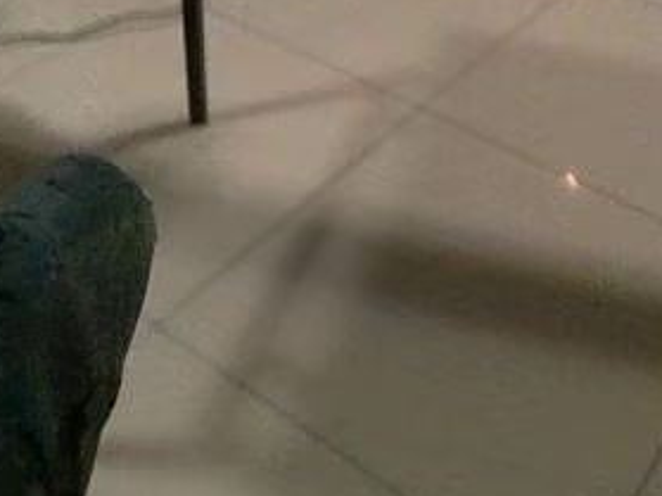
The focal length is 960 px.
Operator: Along the viewing direction, how far away is the spot at pixel (51, 229)?
(A) 8.4 cm
(B) 5.4 cm
Robot: A
Operator: What's the extra depth of the spot at pixel (200, 433) beyond the spot at pixel (105, 233)?
(A) 93.5 cm
(B) 173.8 cm
Robot: A
Operator: What's the camera depth reading for the spot at pixel (126, 271)?
(A) 3.4 cm
(B) 9.7 cm
(C) 5.8 cm
(D) 16.5 cm
Robot: B
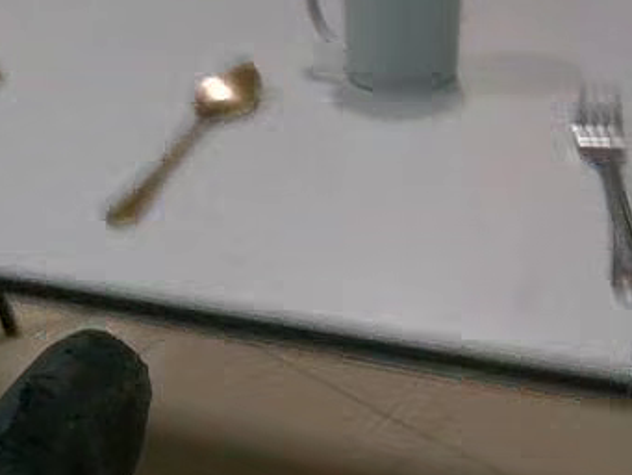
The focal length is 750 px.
Operator: Along the viewing direction, how far away is the spot at pixel (606, 216)?
(A) 74.6 cm
(B) 34.0 cm
Robot: B
Operator: What's the camera depth reading for the spot at pixel (584, 75)?
(A) 90.2 cm
(B) 48.1 cm
Robot: B
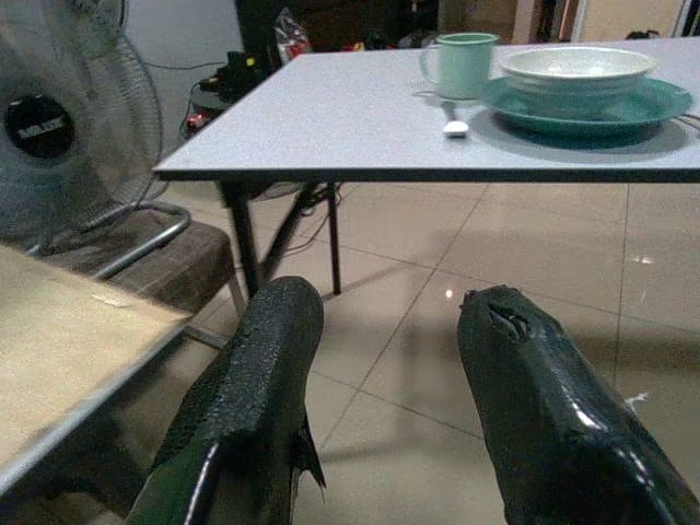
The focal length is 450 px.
Operator: Along the viewing direction, how far away is the spot at pixel (90, 197)?
(A) 92.9 cm
(B) 45.5 cm
(C) 190.0 cm
Robot: A
Operator: What's the camera depth reading for the spot at pixel (476, 307)?
(A) 17.9 cm
(B) 8.9 cm
Robot: B
